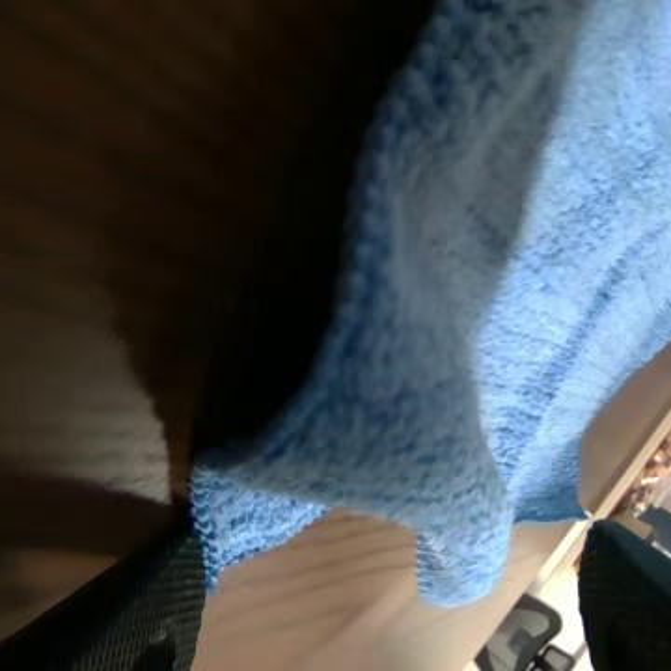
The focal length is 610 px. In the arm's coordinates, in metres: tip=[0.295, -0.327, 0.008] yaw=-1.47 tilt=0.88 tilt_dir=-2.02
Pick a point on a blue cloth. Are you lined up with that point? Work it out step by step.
Blue cloth: pixel (602, 131)
Where the gripper would land if lowered straight down: (280, 461)
Error right in the picture ≈ 0.084 m
Error up in the picture ≈ 0.029 m
Picture right, in the arm's axes = (cos(yaw), sin(yaw)) = (cos(-1.47), sin(-1.47)) = (0.101, -0.995)
Picture up, in the arm's axes = (-sin(yaw), cos(yaw)) = (0.995, 0.101)
Move = error right × picture right + error up × picture up = 0.084 × (0.101, -0.995) + 0.029 × (0.995, 0.101) = (0.037, -0.081) m
New position = tip + move = (0.295, -0.327) + (0.037, -0.081) = (0.332, -0.408) m
Length of the move = √(0.037² + (-0.081)²) = 0.089 m
Lined up (within 0.02 m)? 0.089 ≥ 0.02, so no
